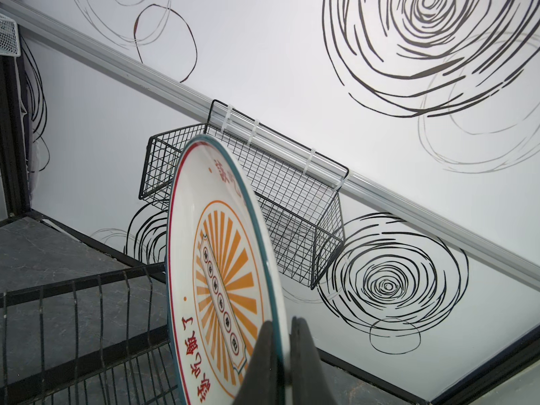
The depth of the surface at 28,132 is 0.558 metres.
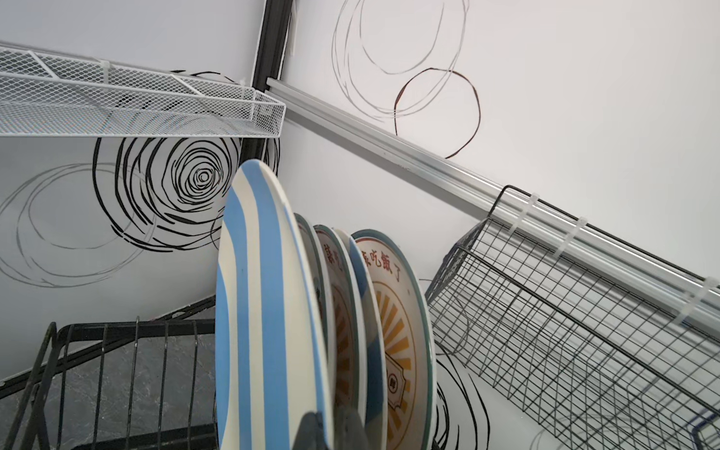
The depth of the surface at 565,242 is 0.375 metres.
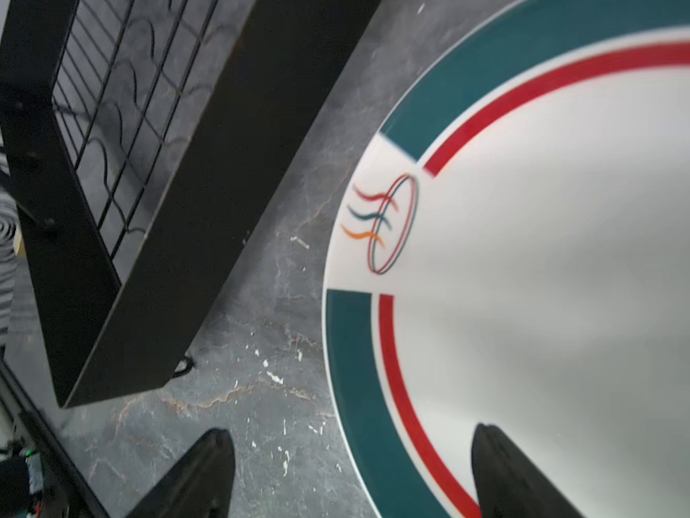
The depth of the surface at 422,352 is 0.148 metres.
